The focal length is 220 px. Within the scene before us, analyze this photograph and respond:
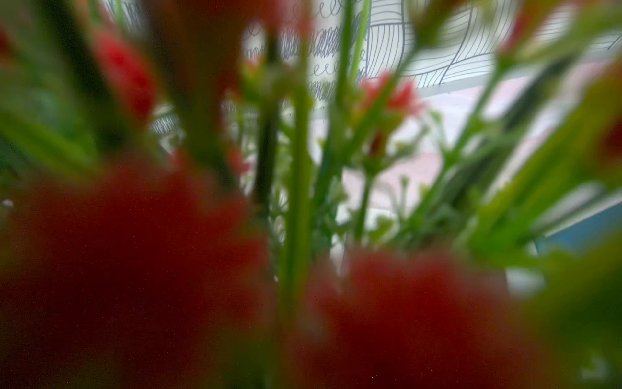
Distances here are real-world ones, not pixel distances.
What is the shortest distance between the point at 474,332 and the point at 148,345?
8.2 centimetres

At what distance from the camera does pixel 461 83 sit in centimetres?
26.8

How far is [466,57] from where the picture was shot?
259 millimetres

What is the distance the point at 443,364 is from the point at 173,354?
6.6 cm

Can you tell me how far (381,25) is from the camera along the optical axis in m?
0.224

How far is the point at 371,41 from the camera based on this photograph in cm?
23.4

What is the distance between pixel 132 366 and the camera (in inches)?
1.99

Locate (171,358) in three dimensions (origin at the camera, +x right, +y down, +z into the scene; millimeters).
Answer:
(-33, 38, 53)

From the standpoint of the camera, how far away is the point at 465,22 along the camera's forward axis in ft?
0.753

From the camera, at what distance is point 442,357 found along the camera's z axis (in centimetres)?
5.4

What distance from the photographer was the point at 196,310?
0.058 meters

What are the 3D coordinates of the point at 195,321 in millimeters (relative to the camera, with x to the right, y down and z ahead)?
(-29, 32, 57)

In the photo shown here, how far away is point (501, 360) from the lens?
5.4 centimetres

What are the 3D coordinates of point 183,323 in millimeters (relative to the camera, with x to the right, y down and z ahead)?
(-32, 32, 56)
